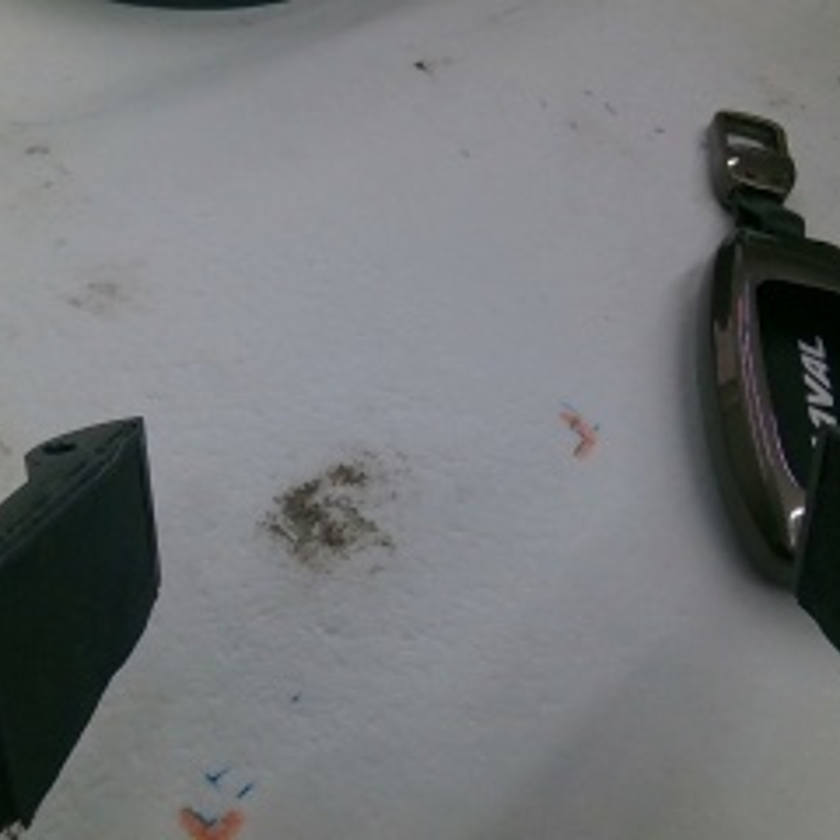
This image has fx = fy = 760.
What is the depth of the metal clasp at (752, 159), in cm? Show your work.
Actual span ~ 2.2 cm
Edge pixels: (712, 159), (789, 159)
Apparent span = 789 - 712 = 77 px
Depth = focal length * actual span / apparent span = 760 * 2.2 / 77 = 21.7 cm
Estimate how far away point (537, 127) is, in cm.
22.4
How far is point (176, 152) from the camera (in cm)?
20.1
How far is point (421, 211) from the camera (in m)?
0.197
